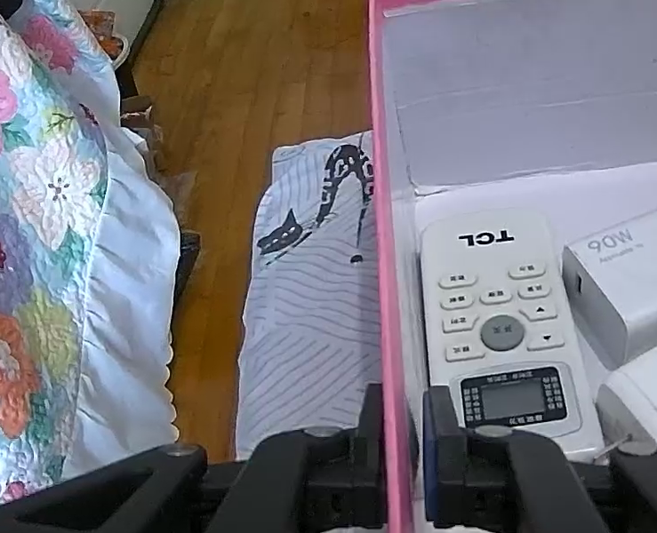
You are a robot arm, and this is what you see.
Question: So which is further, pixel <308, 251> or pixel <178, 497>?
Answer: Pixel <308, 251>

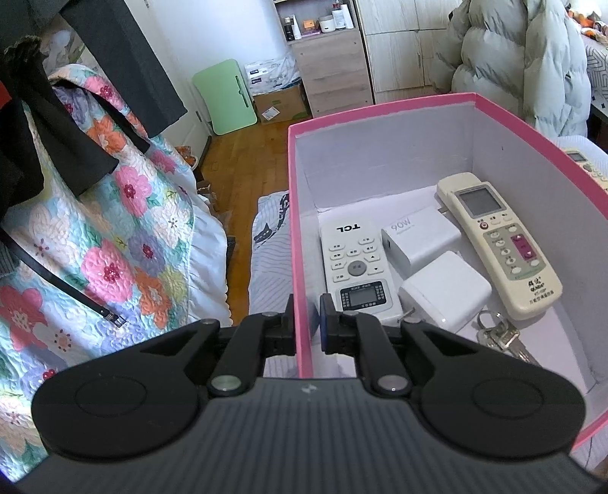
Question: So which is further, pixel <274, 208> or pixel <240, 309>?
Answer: Pixel <240, 309>

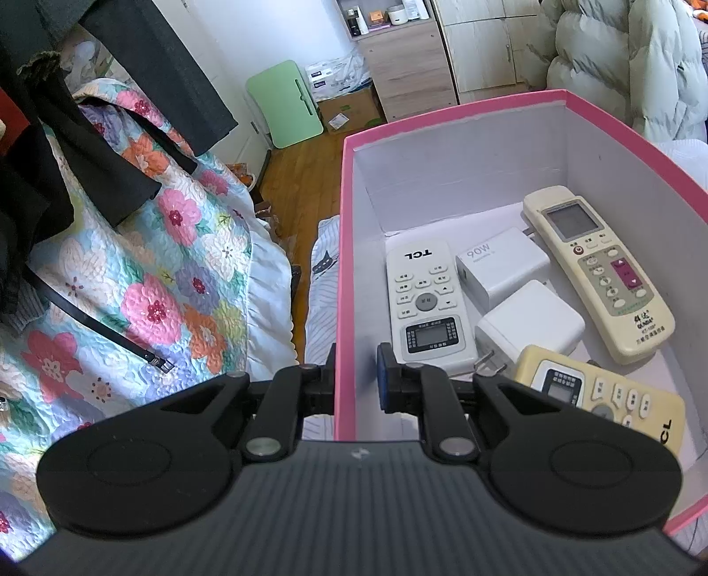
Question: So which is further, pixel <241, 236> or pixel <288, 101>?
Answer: Pixel <288, 101>

